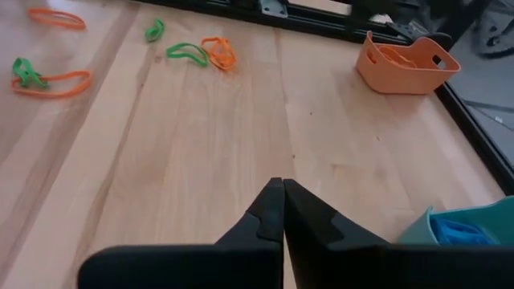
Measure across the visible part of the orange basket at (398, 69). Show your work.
Physical size ~ 15.8 cm
Edges: (357, 60), (457, 71)
Size in pixels = sqrt((457 - 357)**2 + (71 - 60)**2) = 101 px
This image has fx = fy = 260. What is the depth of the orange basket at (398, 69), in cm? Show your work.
Depth = focal length * physical size / size in pixels = 260 * 15.8 / 101 = 40.7 cm
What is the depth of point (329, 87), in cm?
41.4
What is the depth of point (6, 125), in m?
0.255
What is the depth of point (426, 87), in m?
0.436
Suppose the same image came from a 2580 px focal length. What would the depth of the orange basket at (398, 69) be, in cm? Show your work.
Depth = focal length * physical size / size in pixels = 2580 * 15.8 / 101 = 403.6 cm
